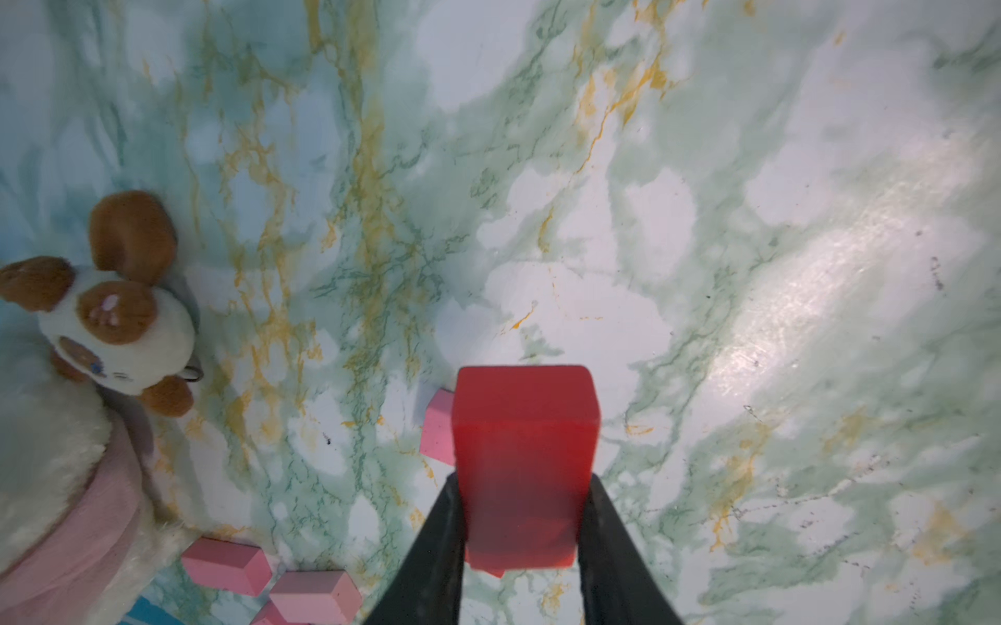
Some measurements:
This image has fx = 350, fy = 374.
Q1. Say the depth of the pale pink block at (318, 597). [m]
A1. It's about 0.234m away.

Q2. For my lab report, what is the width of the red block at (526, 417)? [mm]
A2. I'd estimate 30mm.

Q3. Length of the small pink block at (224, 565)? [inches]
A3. Maybe 2.5in.

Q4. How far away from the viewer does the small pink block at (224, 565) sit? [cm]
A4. Close to 25.0cm.

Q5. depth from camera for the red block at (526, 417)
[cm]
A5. That's 7.2cm.

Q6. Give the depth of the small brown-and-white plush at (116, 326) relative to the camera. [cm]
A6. The depth is 15.5cm.

